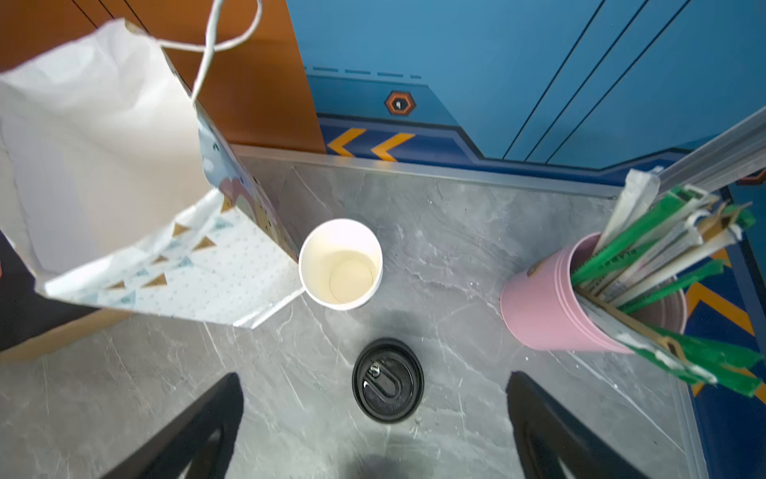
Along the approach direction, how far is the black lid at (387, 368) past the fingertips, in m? About 0.161 metres, forward only.
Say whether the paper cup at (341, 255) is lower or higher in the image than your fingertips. In the image, the paper cup at (341, 255) appears higher than the fingertips.
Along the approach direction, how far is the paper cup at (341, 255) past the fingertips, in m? About 0.229 metres, forward only.
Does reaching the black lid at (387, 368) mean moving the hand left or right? That's right.
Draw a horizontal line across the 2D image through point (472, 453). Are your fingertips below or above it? In the 2D image, the fingertips are above point (472, 453).
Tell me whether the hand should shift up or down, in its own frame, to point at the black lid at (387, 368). The gripper should go down.
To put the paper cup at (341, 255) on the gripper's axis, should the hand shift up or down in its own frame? The gripper should go down.
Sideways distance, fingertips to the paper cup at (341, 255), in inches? 1.8 inches to the left, more or less.
